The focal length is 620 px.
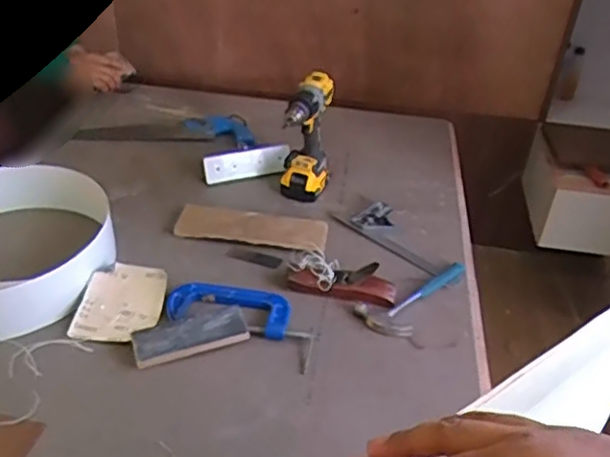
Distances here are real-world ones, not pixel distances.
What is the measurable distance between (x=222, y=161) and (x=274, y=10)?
754 mm

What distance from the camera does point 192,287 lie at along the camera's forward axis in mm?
1074

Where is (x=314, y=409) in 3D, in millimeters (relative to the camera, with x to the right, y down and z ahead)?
(13, 263, 903)

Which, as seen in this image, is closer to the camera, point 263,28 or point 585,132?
point 585,132

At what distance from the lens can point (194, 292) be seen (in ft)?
3.490

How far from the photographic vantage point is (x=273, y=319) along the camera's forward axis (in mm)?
1018

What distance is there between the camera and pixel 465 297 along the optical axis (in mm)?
1072

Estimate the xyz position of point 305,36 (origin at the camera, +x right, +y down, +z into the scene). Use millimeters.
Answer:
(2, -602, 1941)

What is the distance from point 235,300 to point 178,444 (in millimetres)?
274

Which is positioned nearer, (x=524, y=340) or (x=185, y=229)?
(x=185, y=229)

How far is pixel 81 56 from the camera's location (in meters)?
1.603

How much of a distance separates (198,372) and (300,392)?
154 millimetres

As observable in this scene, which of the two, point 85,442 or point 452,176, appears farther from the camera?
point 452,176

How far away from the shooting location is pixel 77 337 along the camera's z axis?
0.990m

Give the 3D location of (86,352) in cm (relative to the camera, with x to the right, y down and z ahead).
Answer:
(-33.0, 18.8, 93.9)

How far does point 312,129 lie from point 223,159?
8.74 inches

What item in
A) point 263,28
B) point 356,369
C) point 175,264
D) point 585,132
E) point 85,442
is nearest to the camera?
point 85,442

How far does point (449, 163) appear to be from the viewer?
1.426 meters

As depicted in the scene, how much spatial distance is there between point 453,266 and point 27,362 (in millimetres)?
718

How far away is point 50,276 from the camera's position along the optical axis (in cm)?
101.6

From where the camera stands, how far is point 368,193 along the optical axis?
1.389 m

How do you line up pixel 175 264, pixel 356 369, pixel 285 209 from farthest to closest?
pixel 285 209 > pixel 175 264 > pixel 356 369

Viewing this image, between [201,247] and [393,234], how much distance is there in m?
0.377
